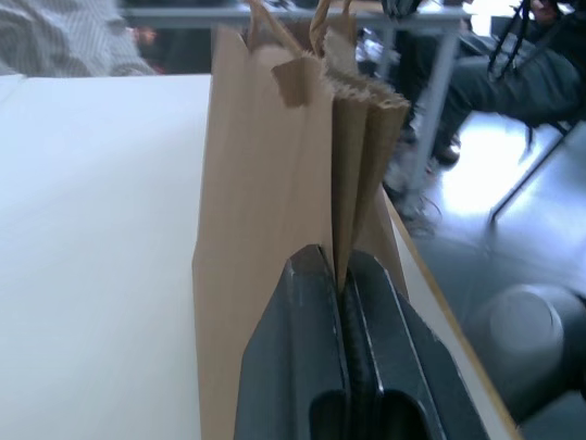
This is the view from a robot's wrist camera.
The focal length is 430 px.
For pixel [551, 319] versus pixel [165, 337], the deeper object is pixel [551, 319].
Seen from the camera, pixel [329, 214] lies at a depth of 7.7 centimetres.
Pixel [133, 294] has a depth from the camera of 26.0 centimetres.
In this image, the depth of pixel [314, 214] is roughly 8.4 centimetres.
